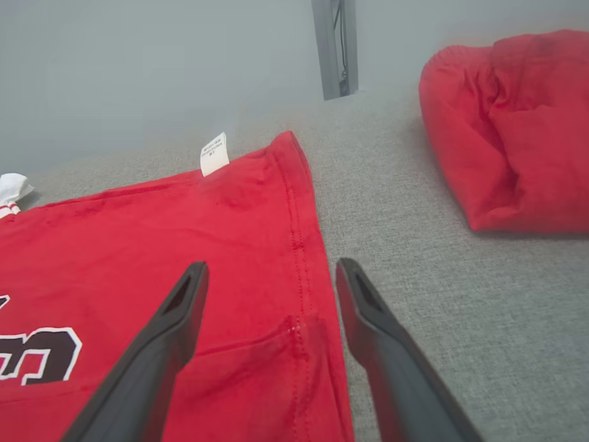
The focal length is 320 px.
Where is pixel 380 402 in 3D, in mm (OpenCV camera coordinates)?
(20, 42, 73)

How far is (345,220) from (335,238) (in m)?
0.016

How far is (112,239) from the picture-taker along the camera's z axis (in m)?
0.229

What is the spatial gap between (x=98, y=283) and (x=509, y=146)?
264 millimetres

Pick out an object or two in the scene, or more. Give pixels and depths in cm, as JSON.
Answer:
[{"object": "metal post", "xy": [328, 41], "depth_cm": 58.5}, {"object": "garment", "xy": [177, 241], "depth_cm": 21.4}]

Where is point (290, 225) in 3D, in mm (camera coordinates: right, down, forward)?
(-3, 3, 205)

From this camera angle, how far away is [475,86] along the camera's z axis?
0.237m

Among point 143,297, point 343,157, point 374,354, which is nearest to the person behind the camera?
point 374,354

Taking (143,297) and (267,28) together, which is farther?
(267,28)

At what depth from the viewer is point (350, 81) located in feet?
2.072

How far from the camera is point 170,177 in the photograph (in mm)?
275

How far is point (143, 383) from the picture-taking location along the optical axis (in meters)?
0.063

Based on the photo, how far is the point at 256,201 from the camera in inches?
8.94

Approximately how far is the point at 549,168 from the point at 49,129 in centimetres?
80.1

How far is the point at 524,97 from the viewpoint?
8.65 inches

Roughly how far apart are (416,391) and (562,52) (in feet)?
0.810

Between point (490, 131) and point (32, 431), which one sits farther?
point (490, 131)

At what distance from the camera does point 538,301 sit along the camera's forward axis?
154 millimetres
